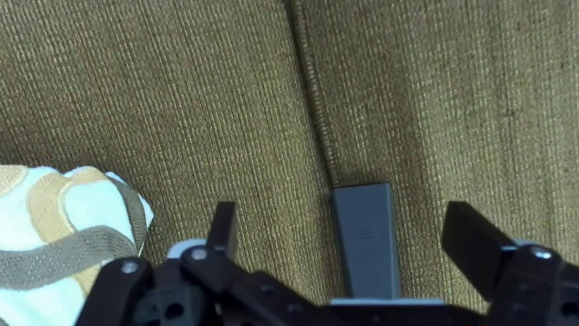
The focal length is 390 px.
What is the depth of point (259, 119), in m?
0.299
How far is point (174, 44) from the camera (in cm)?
29.3
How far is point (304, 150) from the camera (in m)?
0.306
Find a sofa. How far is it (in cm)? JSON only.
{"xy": [199, 115], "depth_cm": 29.9}
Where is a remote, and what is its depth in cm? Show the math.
Location: (366, 241)
Edge pixels: (340, 245), (395, 240)
Span in the image = √((395 − 340)² + (245 − 240)²) = 55 px
Real span ≈ 4.3 cm
Depth = focal length × real span / span in the image = 390 × 4.3 / 55 = 30.5 cm
